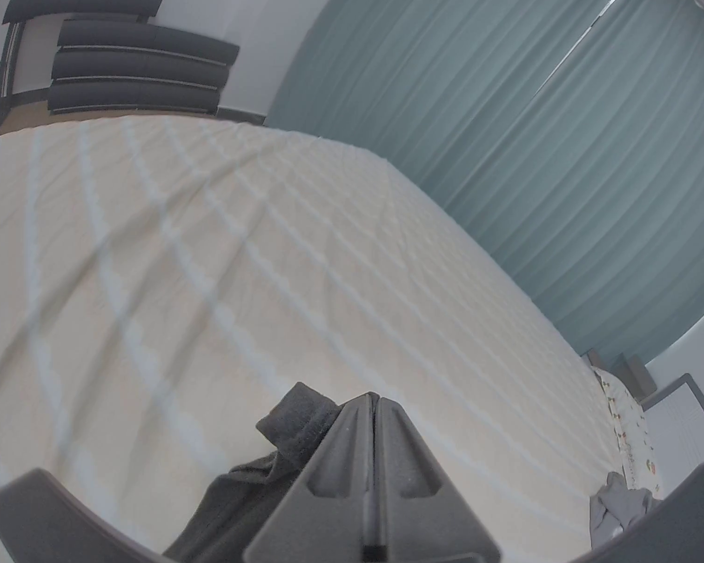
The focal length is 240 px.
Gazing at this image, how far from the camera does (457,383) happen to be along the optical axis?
29.7 cm

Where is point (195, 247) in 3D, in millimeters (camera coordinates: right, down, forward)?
(-161, -34, 224)

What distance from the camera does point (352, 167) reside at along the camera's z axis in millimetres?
697

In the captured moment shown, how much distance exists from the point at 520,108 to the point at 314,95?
137.3 cm

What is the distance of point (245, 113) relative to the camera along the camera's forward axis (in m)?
1.699

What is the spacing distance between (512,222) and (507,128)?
505mm

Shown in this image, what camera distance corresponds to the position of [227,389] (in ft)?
0.533

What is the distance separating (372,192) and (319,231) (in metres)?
0.325

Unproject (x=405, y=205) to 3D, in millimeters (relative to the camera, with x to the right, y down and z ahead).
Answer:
(163, -234, 713)

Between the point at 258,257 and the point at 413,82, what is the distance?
59.14 inches

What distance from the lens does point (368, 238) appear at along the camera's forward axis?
0.432 metres

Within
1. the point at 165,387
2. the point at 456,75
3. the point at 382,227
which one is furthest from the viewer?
the point at 456,75

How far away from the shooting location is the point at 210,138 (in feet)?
1.208

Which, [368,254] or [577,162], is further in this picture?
[577,162]

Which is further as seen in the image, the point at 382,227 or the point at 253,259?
the point at 382,227

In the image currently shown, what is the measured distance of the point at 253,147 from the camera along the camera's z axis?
434mm

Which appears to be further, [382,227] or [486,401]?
[382,227]

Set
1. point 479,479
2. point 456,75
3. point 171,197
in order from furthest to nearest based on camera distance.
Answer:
point 456,75 > point 171,197 > point 479,479

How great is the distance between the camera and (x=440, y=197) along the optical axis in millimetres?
1291

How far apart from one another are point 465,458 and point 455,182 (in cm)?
133.4

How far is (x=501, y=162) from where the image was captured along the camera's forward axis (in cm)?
104.6

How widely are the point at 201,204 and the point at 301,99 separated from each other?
184.1 cm

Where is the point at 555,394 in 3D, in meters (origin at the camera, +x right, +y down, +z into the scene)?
(0.495, 0.284, 0.440)
